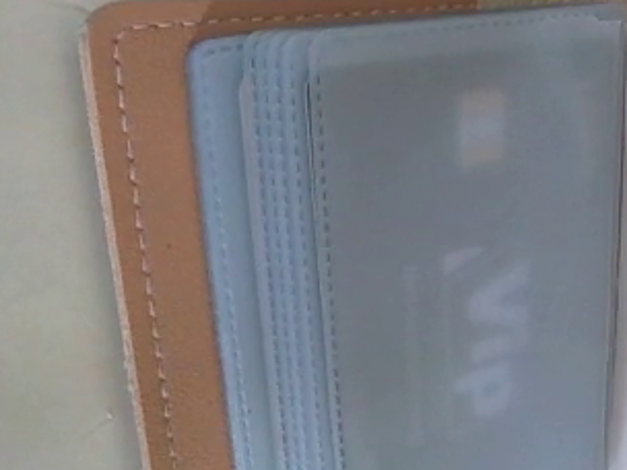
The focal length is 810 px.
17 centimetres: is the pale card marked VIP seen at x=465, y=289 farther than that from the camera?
no
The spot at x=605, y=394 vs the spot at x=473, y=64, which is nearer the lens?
the spot at x=473, y=64
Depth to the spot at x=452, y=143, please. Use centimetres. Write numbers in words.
eleven centimetres
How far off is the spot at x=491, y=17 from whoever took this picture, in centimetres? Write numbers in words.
eleven centimetres
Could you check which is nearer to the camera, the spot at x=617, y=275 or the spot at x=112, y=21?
the spot at x=112, y=21
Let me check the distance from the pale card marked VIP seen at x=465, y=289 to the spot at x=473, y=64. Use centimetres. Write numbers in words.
three centimetres
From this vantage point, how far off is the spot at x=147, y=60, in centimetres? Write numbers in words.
ten centimetres
